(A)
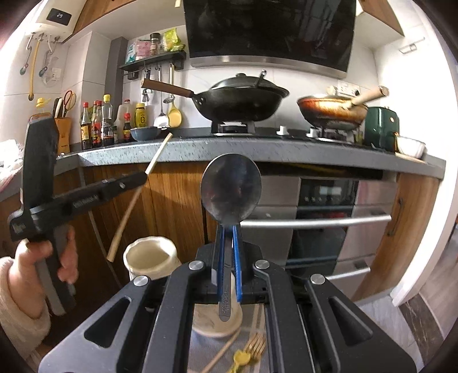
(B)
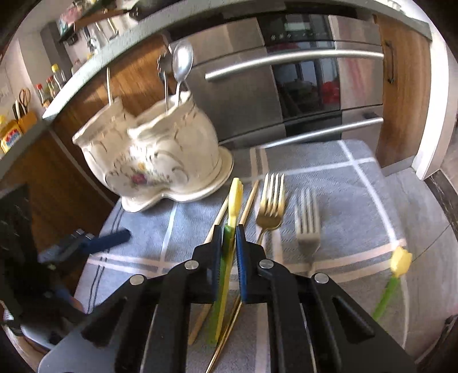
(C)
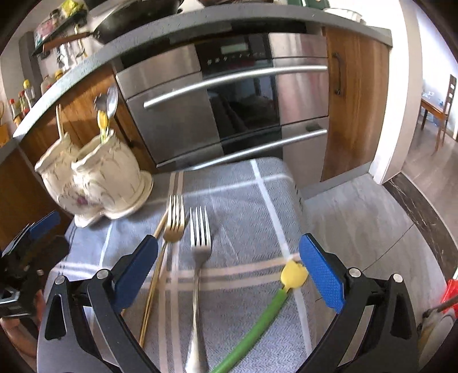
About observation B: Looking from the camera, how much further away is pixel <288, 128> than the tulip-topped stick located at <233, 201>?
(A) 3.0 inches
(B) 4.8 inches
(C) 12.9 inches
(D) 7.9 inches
C
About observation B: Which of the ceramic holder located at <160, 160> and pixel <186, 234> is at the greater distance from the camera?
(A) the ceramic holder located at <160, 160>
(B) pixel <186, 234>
B
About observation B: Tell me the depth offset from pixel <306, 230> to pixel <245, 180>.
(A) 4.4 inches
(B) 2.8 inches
B
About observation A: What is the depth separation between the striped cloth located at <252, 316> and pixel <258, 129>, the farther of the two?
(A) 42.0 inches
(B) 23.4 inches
B
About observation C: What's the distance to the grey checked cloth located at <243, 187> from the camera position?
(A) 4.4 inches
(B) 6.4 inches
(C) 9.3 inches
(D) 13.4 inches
C
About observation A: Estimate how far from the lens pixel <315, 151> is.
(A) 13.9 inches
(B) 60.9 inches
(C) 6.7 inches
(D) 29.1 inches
A
